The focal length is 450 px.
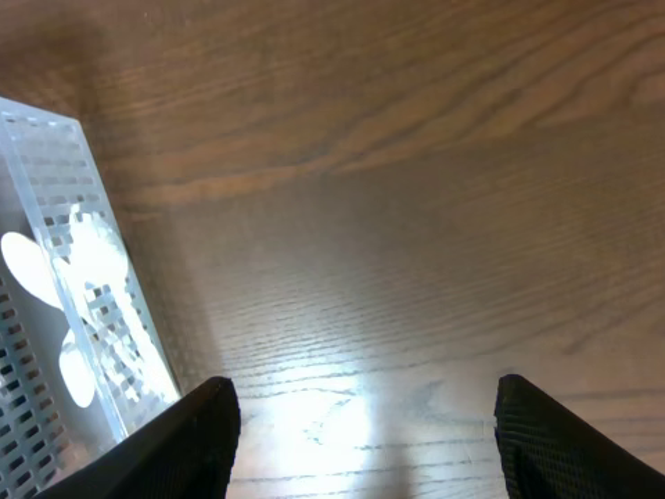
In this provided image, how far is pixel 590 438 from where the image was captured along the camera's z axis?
0.064 m

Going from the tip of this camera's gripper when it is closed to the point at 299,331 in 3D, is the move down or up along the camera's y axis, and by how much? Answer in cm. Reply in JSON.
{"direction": "down", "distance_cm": 3.3}

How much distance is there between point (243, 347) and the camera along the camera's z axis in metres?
0.379

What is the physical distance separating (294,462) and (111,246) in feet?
0.773

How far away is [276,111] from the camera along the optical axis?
0.343 metres

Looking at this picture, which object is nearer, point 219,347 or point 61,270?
point 61,270

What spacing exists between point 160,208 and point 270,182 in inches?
3.67

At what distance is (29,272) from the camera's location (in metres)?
0.367

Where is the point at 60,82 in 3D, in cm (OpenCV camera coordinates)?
(-21.1, -13.0, 36.0)

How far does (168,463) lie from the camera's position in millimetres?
67

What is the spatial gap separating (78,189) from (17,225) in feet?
0.281

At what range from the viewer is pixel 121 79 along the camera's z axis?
0.353 metres

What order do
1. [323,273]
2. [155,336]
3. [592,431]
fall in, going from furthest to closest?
1. [155,336]
2. [323,273]
3. [592,431]

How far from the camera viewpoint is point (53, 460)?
0.387 metres

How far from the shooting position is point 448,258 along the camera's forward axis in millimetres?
345

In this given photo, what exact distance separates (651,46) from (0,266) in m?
0.527

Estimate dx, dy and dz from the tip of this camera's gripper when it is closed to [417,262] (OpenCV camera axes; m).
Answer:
(0.062, -0.024, 0.254)

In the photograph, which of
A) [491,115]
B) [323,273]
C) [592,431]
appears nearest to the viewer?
[592,431]

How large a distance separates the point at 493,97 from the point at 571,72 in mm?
57

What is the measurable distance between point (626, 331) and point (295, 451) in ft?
0.946

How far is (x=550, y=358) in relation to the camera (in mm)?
348

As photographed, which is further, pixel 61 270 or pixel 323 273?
pixel 323 273

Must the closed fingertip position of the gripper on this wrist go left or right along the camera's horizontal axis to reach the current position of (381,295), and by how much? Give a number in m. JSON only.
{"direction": "right", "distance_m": 0.034}

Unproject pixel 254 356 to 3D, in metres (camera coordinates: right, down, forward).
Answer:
(-0.064, 0.089, 0.379)

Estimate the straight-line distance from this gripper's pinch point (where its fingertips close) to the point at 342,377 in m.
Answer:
0.287

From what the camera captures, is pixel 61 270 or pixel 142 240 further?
pixel 142 240

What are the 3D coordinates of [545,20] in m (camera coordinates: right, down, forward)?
(0.151, -0.163, 0.308)
